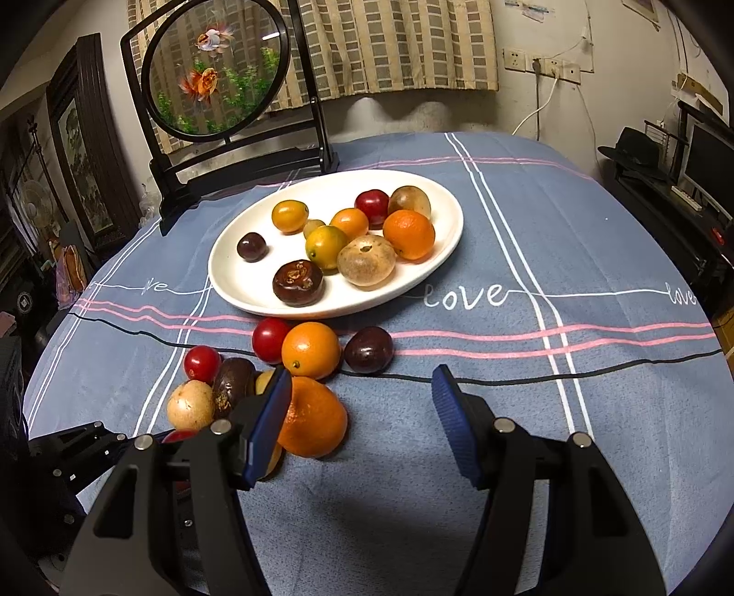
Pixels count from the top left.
Which has the lower depth value, point (x=372, y=418) or point (x=524, y=164)? Answer: point (x=372, y=418)
Which has the lower depth value, the orange at (x=317, y=424) or point (x=181, y=403)? Answer: orange at (x=317, y=424)
Which has the lower depth value, point (x=210, y=380) or the tabletop at (x=574, y=219)? Answer: point (x=210, y=380)
Which has the lower depth value, point (x=230, y=439) or point (x=548, y=419)? Answer: point (x=230, y=439)
In this picture, how far from the camera is point (x=336, y=448), in inches? No need to be exact. Just the number. Answer: 6
How far is the tabletop at (x=574, y=219) from the orange at (x=317, y=424), in inches? No need to be exact. Just the number. Answer: 12
